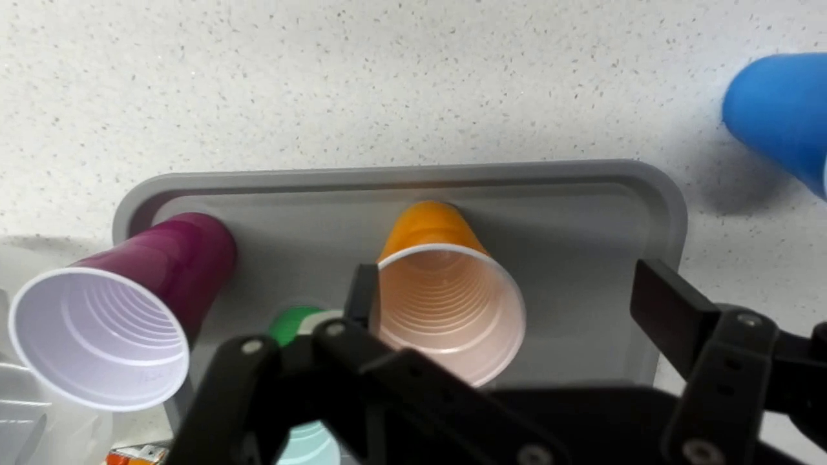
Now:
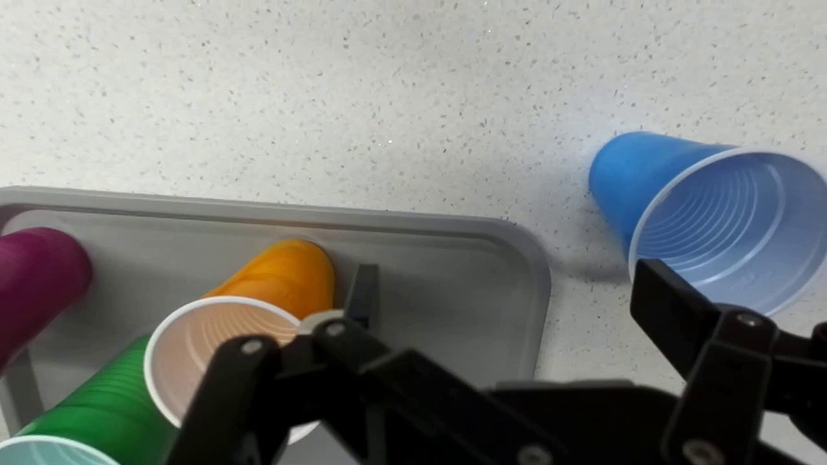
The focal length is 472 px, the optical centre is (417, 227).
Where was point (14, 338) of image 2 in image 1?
[202, 311]
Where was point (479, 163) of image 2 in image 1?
[610, 105]
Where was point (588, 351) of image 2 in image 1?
[718, 286]
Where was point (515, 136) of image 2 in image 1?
[647, 74]
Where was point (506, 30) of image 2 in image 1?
out of view
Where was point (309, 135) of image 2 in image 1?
[442, 95]
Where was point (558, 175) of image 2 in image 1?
[690, 110]
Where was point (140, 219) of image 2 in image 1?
[281, 195]
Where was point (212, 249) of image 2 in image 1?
[349, 218]
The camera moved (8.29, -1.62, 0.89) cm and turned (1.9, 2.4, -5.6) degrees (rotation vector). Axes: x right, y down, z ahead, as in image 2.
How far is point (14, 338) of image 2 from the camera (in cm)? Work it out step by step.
In image 1: (202, 311)
Lens distortion: small
Without the rotation = (202, 311) rotated by (-1.9, -2.4, 5.6) degrees = (168, 306)
Shift in x = 168 - 14 = 154 px
Pixels from centre = 168 - 417 = -249 px
Depth = (focal length · move right - pixels from centre · move ahead) / shift = (472 · 8.29 - (-249) · 0.89) / 154 = (3912.88 - (-221.61)) / 154 = 4134.49 / 154 = 26.8 cm
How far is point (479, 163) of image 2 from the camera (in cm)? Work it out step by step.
In image 1: (610, 105)
Lens distortion: small
Without the rotation = (610, 105) rotated by (-1.9, -2.4, 5.6) degrees = (596, 141)
Shift in x = 596 - 479 = 117 px
Pixels from centre = 596 - 417 = 179 px
Depth = (focal length · move right - pixels from centre · move ahead) / shift = (472 · 8.29 - 179 · 0.89) / 117 = (3912.88 - 159.31) / 117 = 3753.57 / 117 = 32.1 cm
